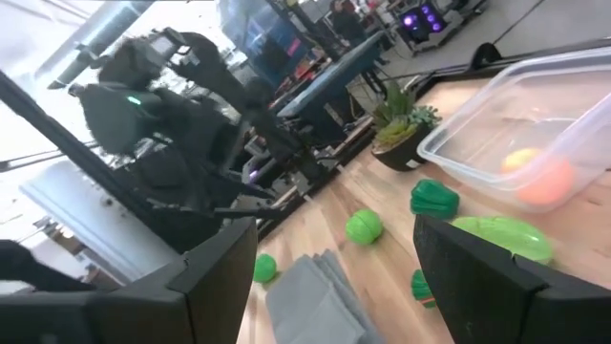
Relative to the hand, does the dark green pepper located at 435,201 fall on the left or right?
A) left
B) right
B)
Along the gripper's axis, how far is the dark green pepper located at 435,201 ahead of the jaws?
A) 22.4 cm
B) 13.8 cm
A)
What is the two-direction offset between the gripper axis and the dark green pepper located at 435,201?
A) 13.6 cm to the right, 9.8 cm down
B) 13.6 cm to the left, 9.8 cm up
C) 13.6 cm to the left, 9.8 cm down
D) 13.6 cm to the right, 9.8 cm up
A)
